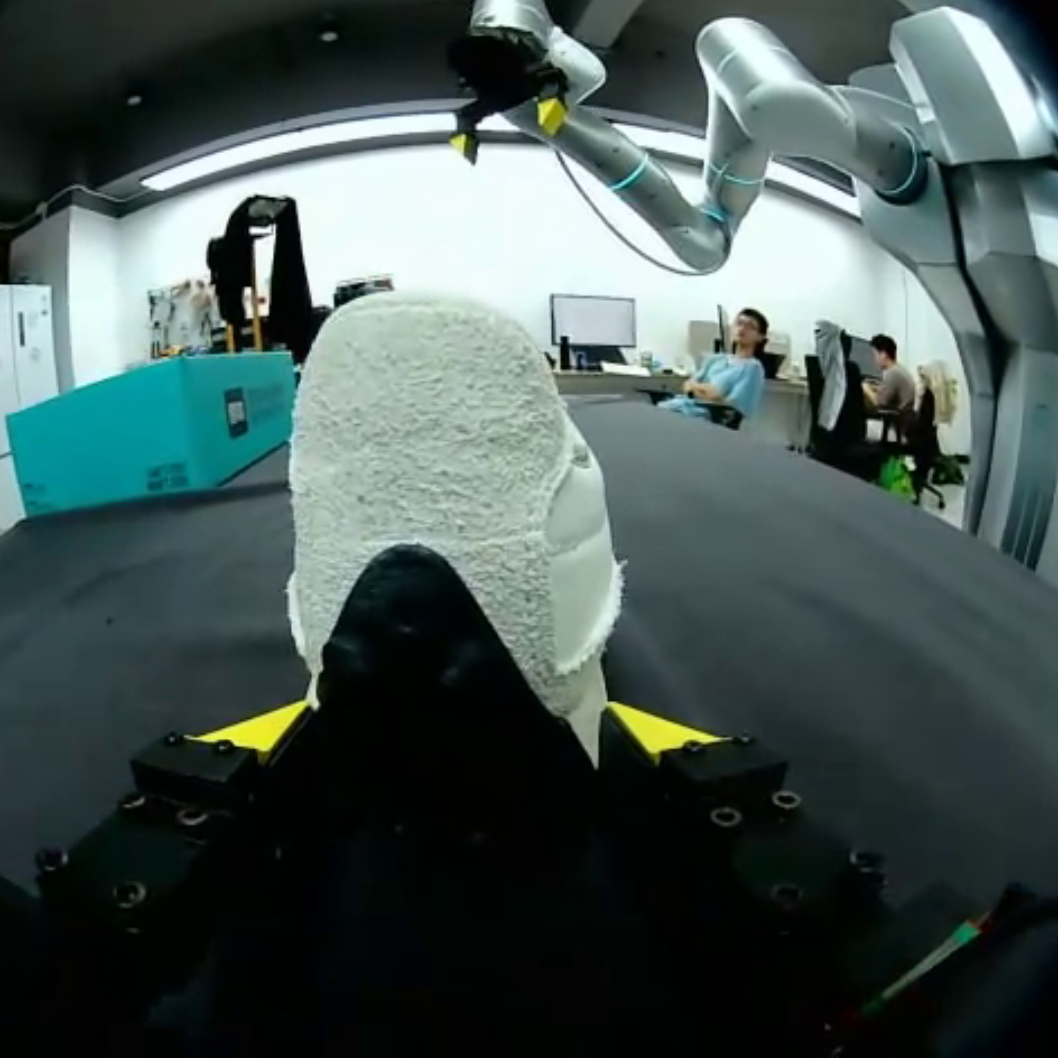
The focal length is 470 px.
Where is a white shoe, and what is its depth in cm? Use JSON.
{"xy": [438, 440], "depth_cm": 7.4}
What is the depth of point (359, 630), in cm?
7.5
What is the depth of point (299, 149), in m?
2.31
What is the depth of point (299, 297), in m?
2.09
